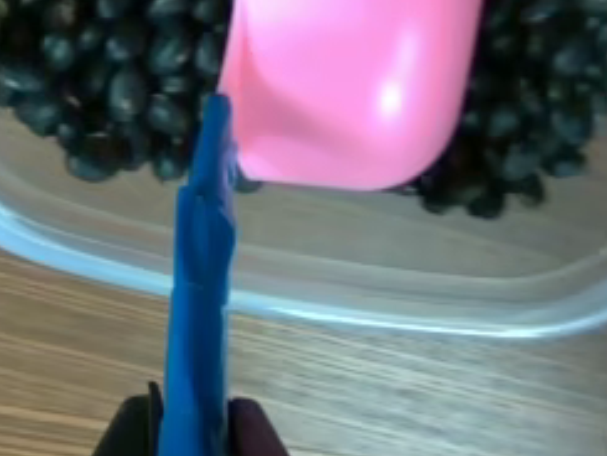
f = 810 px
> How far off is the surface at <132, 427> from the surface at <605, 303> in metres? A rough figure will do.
About 0.22 m, straight-line.
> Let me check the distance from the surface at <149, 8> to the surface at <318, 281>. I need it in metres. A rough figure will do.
About 0.12 m, straight-line.
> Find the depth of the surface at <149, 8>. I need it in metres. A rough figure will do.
Approximately 0.15 m.
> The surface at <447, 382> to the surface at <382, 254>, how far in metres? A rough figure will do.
I get 0.06 m.
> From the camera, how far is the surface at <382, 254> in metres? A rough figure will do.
0.24 m from the camera.
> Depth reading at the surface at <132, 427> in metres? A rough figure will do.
Looks like 0.08 m.
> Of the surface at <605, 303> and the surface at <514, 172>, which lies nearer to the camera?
The surface at <514, 172> is closer.
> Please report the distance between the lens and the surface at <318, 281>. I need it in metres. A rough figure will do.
Close to 0.25 m.
